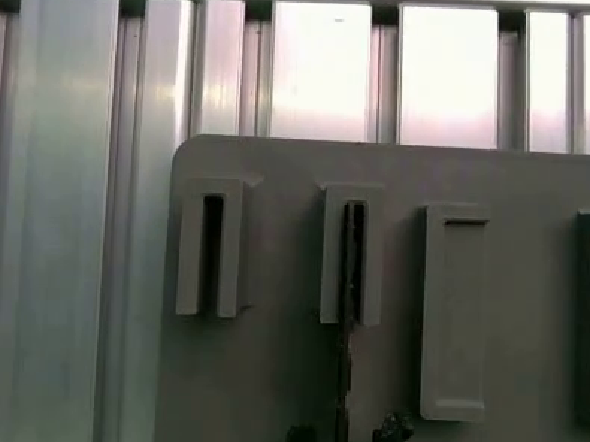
**Question:** Can you tell me which is farther away, the slotted post near 208,256 or the surface at 221,48?
**Answer:** The surface at 221,48.

**Question:** Compute the depth of the surface at 511,159 in camera coordinates. Answer in mm. A rough figure will do.
**Answer:** Approximately 173 millimetres.

**Question:** Report the depth value at the surface at 536,165. Answer in mm. A rough figure will do.
**Answer:** Approximately 173 millimetres.

**Question:** Estimate how far from the lens the surface at 386,245 is. Answer in mm. A rough figure will do.
**Answer:** Approximately 172 millimetres.

**Question:** What's the depth of the surface at 20,421 in this frame in mm? A rough figure will do.
**Answer:** Approximately 178 millimetres.

